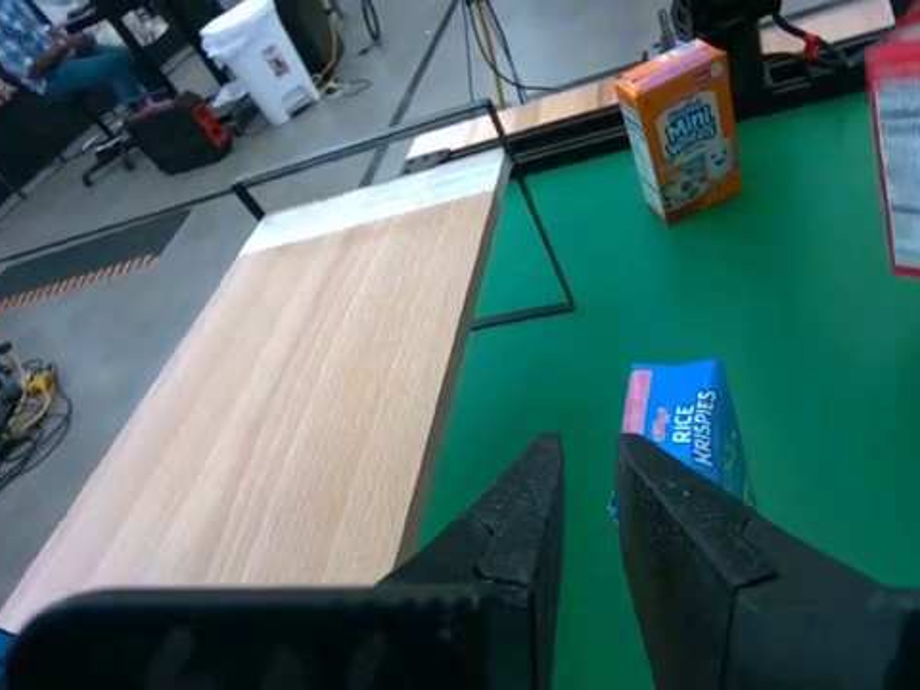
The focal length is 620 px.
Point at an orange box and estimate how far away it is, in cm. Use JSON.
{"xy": [673, 92], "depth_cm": 44.9}
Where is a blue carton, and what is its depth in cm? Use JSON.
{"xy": [677, 399], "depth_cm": 24.8}
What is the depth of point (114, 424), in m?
2.19
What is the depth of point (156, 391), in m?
0.35
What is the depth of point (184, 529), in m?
0.26
